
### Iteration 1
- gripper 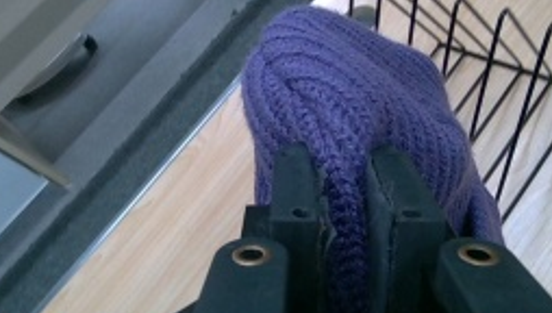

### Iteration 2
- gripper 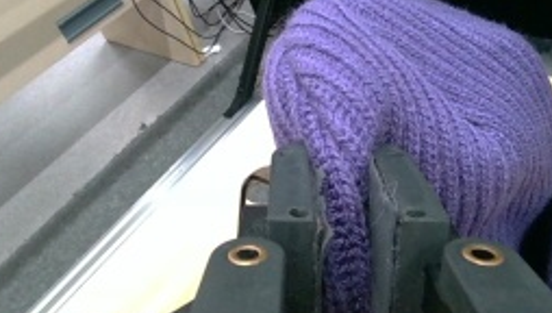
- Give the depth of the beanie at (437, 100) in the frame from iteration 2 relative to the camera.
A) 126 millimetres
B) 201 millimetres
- A
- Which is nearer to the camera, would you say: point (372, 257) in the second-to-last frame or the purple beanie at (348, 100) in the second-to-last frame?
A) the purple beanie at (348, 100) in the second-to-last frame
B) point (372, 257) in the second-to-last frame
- B
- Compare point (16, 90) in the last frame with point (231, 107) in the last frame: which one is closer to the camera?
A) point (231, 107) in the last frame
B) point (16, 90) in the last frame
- B
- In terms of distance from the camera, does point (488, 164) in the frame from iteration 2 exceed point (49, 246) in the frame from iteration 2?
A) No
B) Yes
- A
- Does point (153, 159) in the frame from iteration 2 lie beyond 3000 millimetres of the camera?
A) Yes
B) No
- B
